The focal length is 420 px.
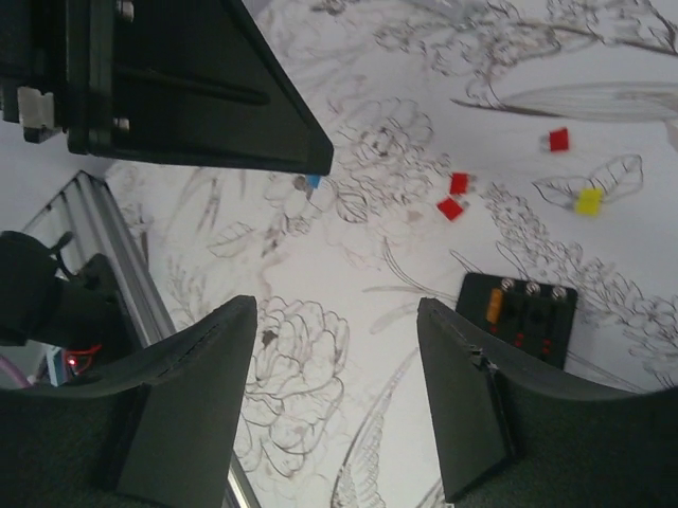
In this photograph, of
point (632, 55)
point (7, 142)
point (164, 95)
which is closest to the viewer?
point (164, 95)

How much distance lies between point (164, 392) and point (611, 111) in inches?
13.50

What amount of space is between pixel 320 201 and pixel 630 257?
24.5cm

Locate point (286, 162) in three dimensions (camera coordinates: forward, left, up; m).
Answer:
(0.153, 0.021, 0.035)

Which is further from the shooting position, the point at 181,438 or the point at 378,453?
the point at 378,453

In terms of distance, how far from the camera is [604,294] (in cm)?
24.7

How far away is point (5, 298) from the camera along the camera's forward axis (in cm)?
34.7

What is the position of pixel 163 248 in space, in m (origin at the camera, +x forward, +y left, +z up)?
(0.468, 0.202, 0.009)

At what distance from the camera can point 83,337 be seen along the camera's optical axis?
1.319ft

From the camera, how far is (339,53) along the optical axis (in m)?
0.477

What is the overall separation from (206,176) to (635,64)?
16.69 inches

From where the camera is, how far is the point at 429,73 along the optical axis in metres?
0.396

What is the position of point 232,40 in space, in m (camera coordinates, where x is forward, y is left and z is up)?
(0.131, 0.035, 0.068)

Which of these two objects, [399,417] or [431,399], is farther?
[399,417]

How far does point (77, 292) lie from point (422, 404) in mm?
345

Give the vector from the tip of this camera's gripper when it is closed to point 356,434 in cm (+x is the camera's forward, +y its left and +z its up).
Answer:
(12.9, -1.5, -10.2)

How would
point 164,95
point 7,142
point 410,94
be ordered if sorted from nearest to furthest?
1. point 164,95
2. point 410,94
3. point 7,142

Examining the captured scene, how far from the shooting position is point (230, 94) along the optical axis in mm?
135

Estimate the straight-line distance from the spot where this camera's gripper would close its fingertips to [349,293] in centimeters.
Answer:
18.1

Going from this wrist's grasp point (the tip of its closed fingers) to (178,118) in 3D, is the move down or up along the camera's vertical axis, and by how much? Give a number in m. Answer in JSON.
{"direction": "up", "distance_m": 0.061}

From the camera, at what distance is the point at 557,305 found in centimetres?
23.7

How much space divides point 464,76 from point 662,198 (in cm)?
19.5

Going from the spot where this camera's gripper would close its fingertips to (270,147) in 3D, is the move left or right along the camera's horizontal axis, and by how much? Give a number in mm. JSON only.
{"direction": "left", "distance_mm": 20}

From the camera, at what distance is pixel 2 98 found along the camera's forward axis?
98mm

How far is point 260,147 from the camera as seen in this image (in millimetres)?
146

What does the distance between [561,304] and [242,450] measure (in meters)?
0.246

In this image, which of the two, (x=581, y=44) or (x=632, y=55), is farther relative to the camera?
(x=581, y=44)
